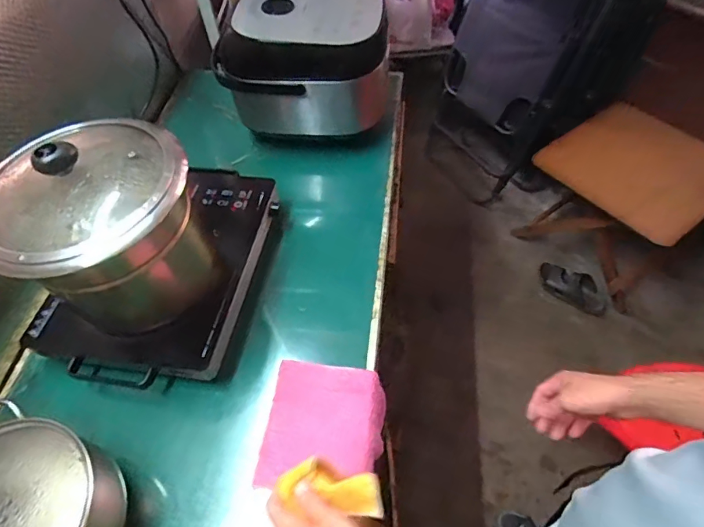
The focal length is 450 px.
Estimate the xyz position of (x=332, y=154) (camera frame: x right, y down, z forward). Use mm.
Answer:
(-45, -260, 1057)

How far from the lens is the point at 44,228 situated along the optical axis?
0.51m

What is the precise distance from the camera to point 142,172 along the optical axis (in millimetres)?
558

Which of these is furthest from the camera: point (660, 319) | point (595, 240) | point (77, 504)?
point (595, 240)

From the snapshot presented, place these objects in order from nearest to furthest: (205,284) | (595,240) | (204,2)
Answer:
(205,284) < (204,2) < (595,240)

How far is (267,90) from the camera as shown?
905mm

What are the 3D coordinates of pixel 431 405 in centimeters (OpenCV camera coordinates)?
(27.5, 48.7, 153.1)

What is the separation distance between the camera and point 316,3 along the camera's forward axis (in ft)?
2.90

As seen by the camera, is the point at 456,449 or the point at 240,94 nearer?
the point at 240,94

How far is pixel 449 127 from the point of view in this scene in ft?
6.99

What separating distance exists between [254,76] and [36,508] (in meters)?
0.76

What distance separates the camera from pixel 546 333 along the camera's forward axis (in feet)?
5.46

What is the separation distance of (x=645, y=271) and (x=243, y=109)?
1770 mm

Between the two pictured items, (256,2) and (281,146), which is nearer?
(256,2)

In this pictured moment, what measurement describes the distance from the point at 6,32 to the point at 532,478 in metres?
1.63

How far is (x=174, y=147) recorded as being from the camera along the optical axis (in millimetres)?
615

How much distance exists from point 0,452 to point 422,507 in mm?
1188

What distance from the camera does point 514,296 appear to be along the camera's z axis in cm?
176.9

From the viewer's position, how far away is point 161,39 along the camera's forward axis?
1.17 meters

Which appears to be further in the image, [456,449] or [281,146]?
[456,449]

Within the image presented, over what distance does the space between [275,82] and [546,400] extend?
2.441 ft

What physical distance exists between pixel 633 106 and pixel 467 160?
72.5 centimetres

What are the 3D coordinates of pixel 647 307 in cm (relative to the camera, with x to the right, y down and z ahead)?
(112.8, 16.9, 169.5)
